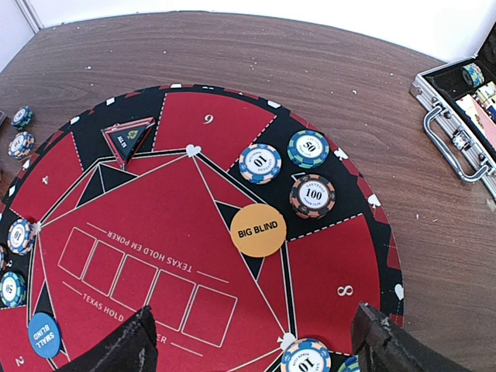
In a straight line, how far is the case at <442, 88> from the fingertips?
The distance separating the case at <442, 88> from the fingertips is 35.0 cm.
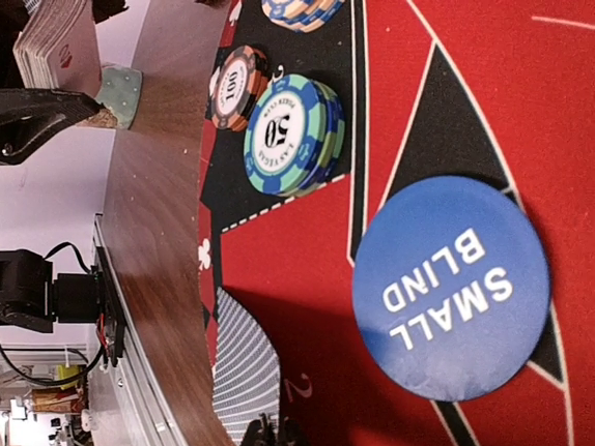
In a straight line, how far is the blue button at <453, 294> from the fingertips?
The distance separating the blue button at <453, 294> from the fingertips is 6.4 cm.
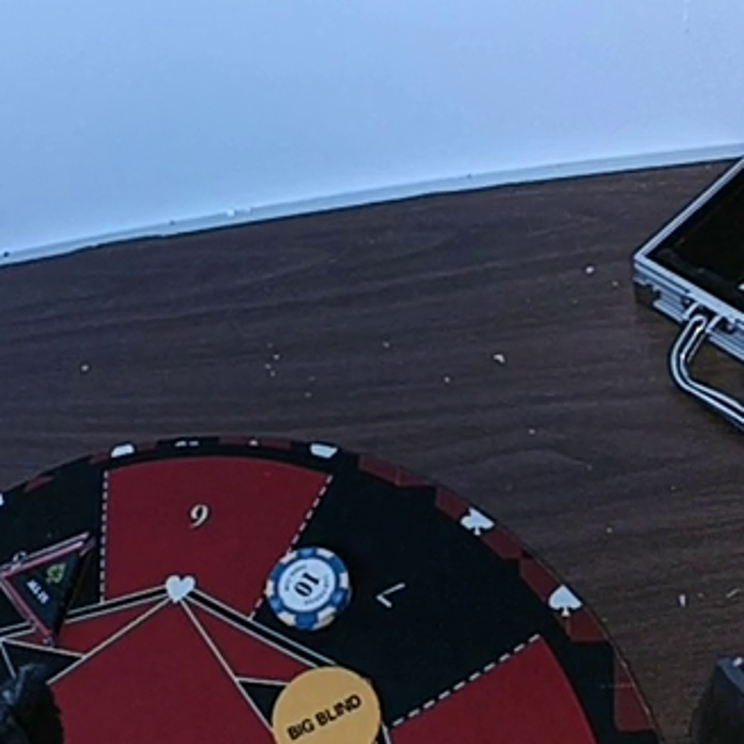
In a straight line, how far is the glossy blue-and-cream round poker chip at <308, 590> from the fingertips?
The distance separating the glossy blue-and-cream round poker chip at <308, 590> from the fingertips is 26.4 cm.
